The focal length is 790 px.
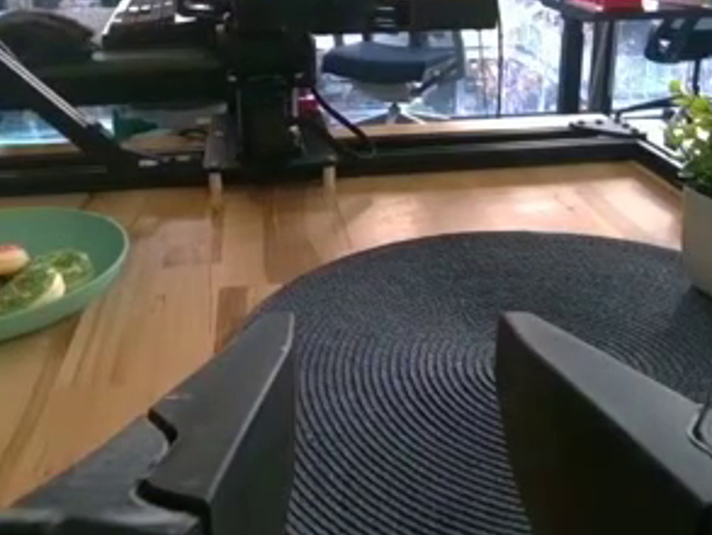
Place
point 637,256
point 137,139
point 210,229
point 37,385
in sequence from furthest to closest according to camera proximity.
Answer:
point 137,139
point 210,229
point 637,256
point 37,385

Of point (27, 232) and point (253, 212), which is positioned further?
point (253, 212)

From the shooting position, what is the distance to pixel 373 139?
820 millimetres

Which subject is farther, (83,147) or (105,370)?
(83,147)

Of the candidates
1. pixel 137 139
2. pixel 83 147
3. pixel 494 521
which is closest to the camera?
pixel 494 521

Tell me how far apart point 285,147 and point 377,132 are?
0.471 ft

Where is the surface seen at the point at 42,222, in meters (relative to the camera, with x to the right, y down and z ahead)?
(-0.243, -0.035, 0.604)

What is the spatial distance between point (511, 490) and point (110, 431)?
195 millimetres

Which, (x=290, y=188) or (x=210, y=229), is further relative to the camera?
(x=290, y=188)

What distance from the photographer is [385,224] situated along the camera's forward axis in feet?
2.146

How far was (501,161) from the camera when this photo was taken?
0.786 m

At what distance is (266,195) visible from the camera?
72.1cm

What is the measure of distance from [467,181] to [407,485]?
1.440ft

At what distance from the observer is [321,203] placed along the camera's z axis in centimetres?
69.9

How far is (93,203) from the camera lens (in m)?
0.706

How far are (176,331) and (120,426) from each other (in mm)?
99

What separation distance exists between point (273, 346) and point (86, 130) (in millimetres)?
675

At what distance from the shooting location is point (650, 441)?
0.231ft

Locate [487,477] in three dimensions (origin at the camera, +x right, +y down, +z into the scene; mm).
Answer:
(58, 93, 363)

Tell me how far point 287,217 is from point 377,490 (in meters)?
0.350

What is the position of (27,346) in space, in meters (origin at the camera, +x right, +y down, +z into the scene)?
(-0.198, 0.047, 0.474)

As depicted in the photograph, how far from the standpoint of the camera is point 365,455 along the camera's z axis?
1.240 ft

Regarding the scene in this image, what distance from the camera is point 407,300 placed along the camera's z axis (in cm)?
52.5
